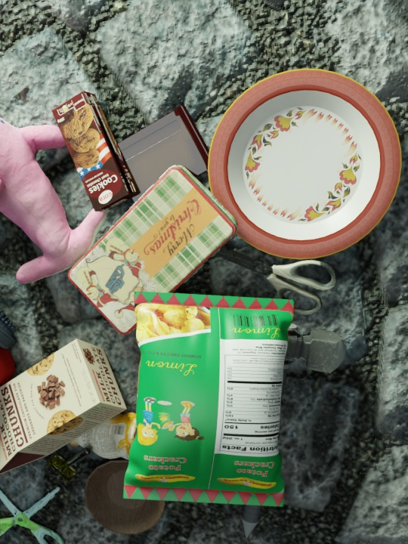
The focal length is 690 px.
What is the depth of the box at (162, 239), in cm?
86.9
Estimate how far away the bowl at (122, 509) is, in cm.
99.4
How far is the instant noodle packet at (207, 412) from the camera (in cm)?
84.6
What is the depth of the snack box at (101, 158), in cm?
87.5
